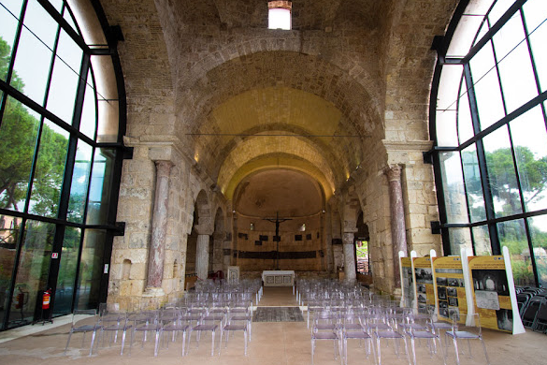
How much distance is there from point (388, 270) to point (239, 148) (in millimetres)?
12361

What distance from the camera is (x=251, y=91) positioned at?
1493cm

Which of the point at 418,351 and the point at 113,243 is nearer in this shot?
the point at 418,351

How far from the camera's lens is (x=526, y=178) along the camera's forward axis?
7.70 m

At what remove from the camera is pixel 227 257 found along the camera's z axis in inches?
855

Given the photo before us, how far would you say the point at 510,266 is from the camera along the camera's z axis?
20.2ft

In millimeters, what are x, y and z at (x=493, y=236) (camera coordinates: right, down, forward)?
(6235, 1528, 8844)

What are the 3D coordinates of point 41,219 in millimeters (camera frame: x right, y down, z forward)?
(-5702, 915, 7938)

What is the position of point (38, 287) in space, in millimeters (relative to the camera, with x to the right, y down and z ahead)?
(-5956, 2678, 8164)

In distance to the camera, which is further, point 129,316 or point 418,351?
point 129,316

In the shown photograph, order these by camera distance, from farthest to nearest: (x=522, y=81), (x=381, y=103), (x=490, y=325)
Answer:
(x=381, y=103), (x=522, y=81), (x=490, y=325)

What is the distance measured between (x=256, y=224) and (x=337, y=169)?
11179 millimetres

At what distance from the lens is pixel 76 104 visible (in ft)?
31.0

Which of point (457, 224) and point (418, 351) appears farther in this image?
point (457, 224)

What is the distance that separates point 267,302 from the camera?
38.2 ft

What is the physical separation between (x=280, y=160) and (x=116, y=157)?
14.7 meters

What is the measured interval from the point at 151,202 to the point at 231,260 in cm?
1273

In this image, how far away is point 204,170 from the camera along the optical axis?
49.7 ft

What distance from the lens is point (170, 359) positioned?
197 inches

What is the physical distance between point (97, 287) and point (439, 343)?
31.1 feet

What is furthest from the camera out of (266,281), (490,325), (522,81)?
(266,281)

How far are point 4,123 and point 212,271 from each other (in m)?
16.1

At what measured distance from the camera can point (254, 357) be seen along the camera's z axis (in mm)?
5102
